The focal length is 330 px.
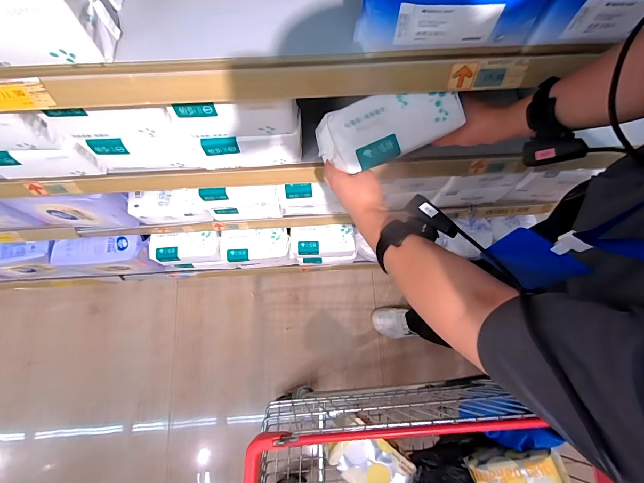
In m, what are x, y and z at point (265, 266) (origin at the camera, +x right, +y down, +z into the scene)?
(-0.205, 0.091, 1.176)

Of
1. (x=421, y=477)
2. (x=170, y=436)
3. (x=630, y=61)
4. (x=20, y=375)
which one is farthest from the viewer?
(x=170, y=436)

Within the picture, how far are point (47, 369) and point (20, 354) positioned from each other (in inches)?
4.09

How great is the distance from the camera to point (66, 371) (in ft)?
4.030

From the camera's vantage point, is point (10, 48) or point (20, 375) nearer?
point (10, 48)

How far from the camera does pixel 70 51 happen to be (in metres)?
0.406

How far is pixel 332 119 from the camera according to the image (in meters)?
0.480

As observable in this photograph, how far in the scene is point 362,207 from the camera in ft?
1.558

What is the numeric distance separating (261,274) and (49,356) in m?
0.856

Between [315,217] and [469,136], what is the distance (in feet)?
1.798

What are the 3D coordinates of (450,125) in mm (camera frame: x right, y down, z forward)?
(195, -177, 493)

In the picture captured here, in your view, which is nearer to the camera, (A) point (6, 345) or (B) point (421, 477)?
(B) point (421, 477)

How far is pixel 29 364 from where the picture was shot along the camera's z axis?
119.9cm

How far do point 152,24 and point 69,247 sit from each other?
822mm

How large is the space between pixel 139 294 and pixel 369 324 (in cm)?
92.9

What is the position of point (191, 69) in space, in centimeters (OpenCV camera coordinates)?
(-17.4, -23.0, 43.5)

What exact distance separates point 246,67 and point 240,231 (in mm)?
632

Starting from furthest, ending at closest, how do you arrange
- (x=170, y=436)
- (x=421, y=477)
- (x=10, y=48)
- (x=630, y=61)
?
(x=170, y=436) → (x=421, y=477) → (x=10, y=48) → (x=630, y=61)

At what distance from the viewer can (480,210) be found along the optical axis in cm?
100.6

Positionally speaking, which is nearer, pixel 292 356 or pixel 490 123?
pixel 490 123

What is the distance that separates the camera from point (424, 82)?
467 mm

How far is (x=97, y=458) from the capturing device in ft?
4.606

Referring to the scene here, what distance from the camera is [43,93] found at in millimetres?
442
